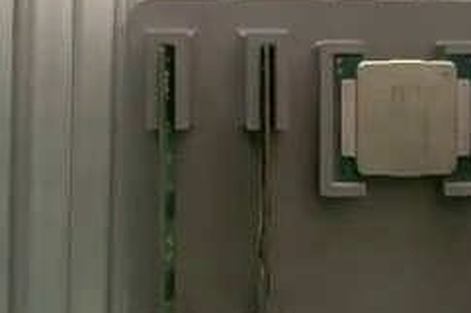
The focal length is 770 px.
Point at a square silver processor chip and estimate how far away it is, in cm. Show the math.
Location: (405, 96)
Edges: (407, 61), (407, 177)
Span in the image = 177 - 61 = 116 px
Real span ~ 4.3 cm
Distance = focal length * real span / span in the image = 770 * 4.3 / 116 = 28.5 cm
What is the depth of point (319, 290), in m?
0.30
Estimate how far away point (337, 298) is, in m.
0.30
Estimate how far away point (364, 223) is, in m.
0.30
